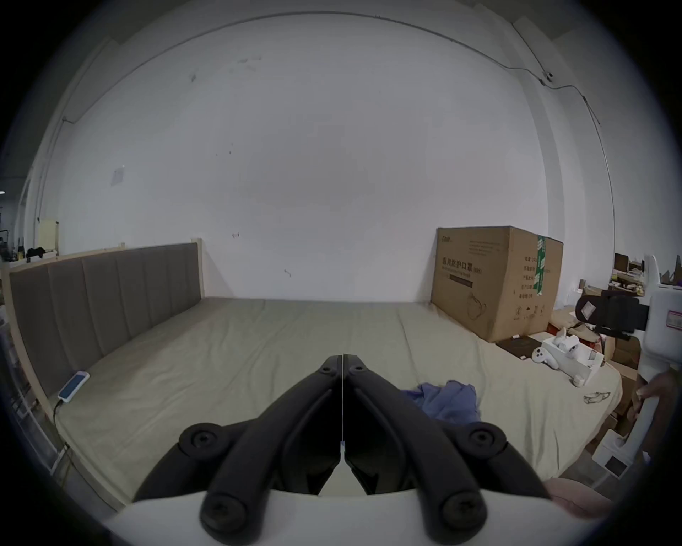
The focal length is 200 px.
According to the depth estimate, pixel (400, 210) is 115.9 cm from the camera.
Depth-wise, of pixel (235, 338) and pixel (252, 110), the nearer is pixel (235, 338).
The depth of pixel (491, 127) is 106.4 cm.
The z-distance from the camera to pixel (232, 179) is 104.5 cm.
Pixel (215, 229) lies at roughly 109.0 cm from the camera.
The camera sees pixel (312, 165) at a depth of 107.3 cm.
